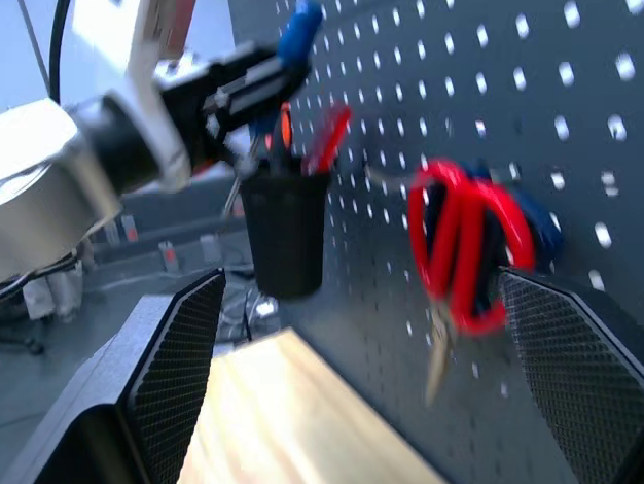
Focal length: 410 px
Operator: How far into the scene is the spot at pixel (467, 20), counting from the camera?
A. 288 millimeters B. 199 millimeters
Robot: B
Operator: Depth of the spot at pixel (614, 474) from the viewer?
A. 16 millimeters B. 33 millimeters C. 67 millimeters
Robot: C
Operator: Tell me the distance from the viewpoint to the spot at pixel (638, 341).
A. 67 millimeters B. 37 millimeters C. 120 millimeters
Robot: A
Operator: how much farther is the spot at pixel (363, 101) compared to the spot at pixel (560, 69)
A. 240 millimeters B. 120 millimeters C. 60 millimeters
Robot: B
